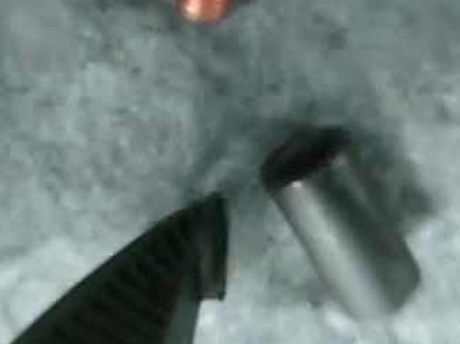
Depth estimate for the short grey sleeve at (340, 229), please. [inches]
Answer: 4.5 in
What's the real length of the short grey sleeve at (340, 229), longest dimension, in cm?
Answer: 3.8 cm
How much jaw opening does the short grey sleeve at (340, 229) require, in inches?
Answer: 0.7 in
